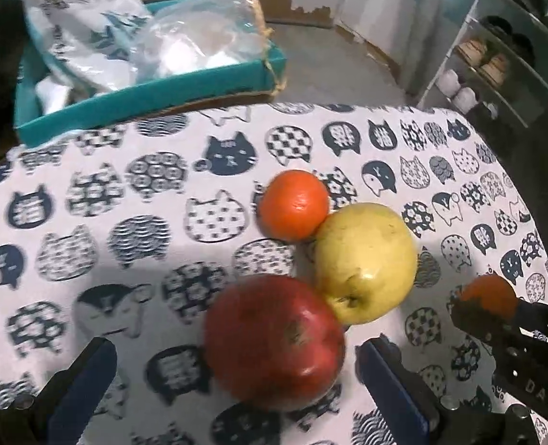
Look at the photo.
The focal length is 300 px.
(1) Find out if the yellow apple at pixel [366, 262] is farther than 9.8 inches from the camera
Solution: Nope.
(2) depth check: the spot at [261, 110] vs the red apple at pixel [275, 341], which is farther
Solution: The spot at [261, 110] sits farther back.
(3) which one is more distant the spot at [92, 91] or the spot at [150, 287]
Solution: The spot at [92, 91], it's more distant.
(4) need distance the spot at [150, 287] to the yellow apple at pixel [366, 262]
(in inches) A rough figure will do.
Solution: My estimate is 5 inches.
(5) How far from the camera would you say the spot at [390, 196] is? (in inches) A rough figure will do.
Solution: Close to 10 inches.
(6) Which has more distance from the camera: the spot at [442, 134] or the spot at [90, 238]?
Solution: The spot at [442, 134], I'd say.
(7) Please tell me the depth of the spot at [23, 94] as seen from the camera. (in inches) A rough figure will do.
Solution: Estimated at 10 inches.
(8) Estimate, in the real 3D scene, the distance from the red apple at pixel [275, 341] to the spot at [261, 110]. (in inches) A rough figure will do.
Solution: It's about 7 inches.
